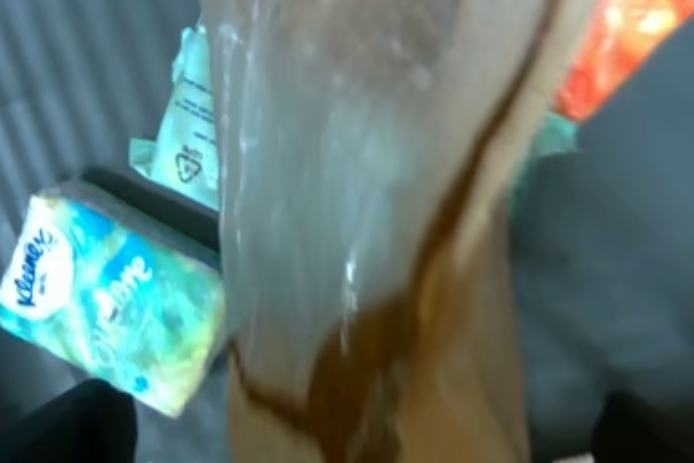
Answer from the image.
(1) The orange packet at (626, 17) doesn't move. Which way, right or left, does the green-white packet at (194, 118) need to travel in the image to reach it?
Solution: right
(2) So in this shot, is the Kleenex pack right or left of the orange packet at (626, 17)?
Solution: left
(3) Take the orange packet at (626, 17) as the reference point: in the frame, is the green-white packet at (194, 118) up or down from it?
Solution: down
